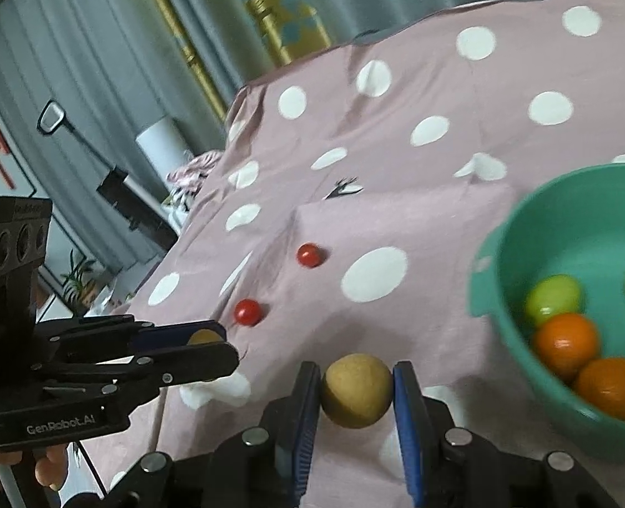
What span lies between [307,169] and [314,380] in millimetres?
578

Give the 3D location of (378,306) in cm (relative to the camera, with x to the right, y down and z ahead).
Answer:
(5.7, 4.6, 29.2)

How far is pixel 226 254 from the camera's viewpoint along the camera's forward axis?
1.698 ft

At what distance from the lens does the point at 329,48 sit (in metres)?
0.607

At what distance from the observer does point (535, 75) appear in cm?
39.9

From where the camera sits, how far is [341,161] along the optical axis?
0.599 meters

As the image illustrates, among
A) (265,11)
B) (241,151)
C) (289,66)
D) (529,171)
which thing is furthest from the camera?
(265,11)

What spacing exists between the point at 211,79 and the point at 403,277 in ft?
3.763

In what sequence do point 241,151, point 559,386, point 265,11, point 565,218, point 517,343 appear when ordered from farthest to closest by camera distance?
point 265,11 > point 241,151 > point 565,218 > point 517,343 > point 559,386

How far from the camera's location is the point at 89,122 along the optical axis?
1.388m

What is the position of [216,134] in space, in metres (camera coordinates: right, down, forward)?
(-0.413, -0.505, 1.341)

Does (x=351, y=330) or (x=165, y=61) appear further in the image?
(x=165, y=61)

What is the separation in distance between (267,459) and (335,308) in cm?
24.8

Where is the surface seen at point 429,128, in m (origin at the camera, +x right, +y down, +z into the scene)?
(0.185, -0.210, 0.508)

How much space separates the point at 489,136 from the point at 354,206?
0.764ft

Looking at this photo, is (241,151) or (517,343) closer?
(517,343)

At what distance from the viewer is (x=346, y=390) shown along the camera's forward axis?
4.04 inches

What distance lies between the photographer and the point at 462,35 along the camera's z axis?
1.532ft

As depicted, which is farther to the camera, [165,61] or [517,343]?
[165,61]

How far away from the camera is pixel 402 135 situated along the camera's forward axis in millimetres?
547

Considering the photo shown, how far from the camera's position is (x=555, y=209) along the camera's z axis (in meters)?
0.193

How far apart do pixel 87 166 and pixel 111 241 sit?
1.974 ft

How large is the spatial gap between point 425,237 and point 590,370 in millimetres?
216
